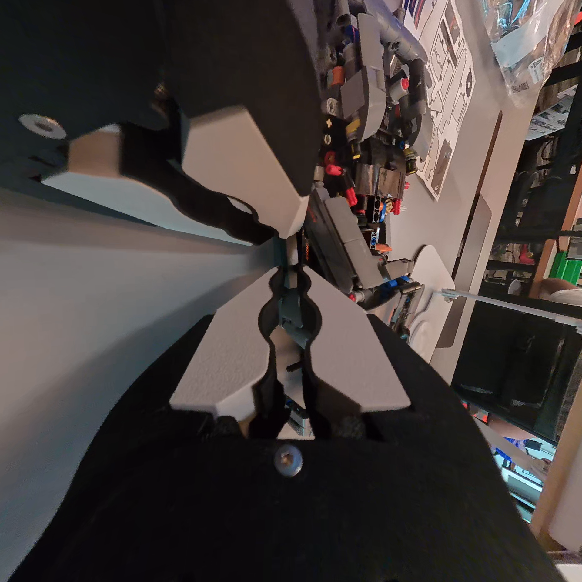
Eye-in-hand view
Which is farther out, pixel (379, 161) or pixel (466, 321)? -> Pixel (466, 321)
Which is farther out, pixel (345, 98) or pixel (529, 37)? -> Pixel (529, 37)
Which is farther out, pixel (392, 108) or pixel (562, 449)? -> Pixel (562, 449)
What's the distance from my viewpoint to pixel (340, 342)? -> 3.2 inches
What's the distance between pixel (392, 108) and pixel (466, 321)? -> 18.8 inches
